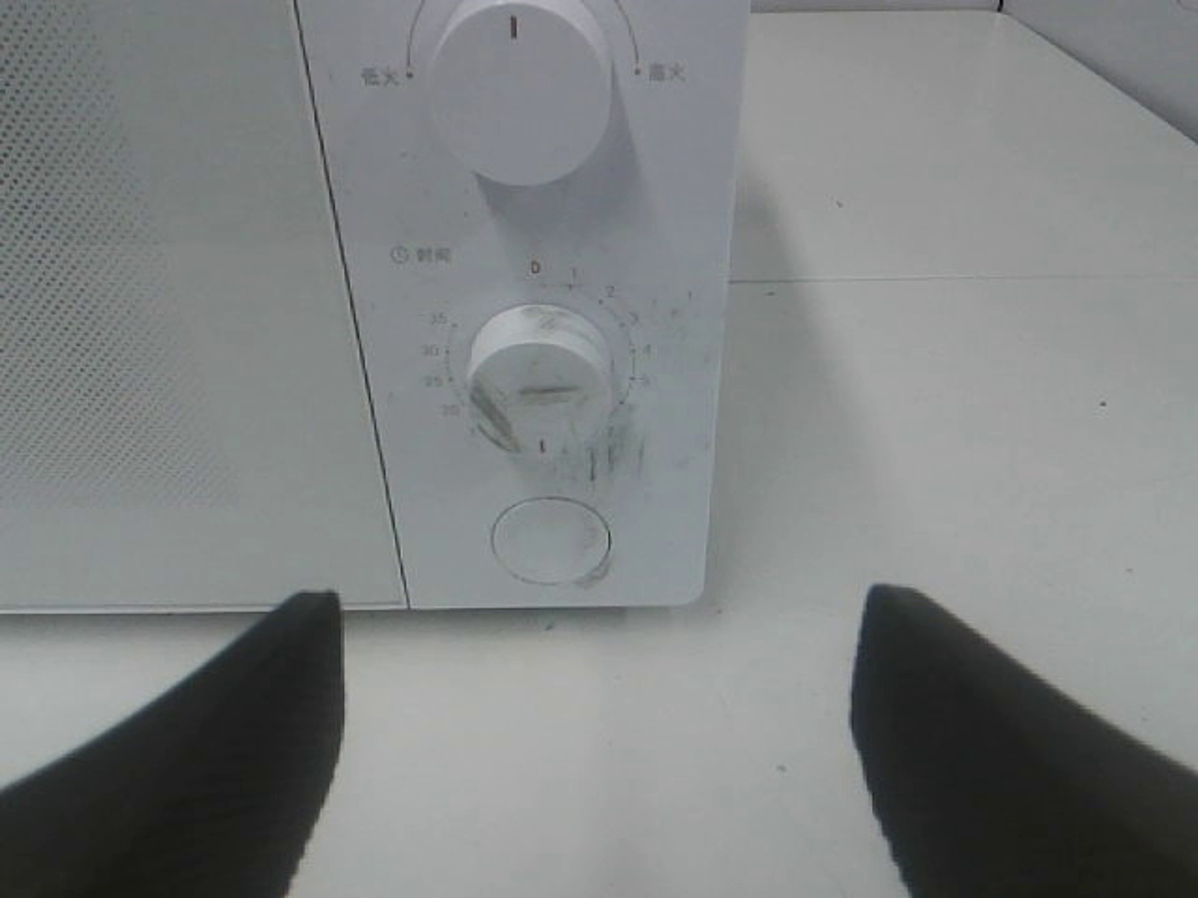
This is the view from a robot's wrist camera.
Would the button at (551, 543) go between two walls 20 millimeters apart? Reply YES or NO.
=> NO
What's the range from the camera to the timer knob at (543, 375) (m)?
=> Depth: 0.226 meters.
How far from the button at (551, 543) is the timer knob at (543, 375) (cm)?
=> Roughly 7.2 centimeters.
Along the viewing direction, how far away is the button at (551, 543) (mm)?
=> 280 millimeters or so.
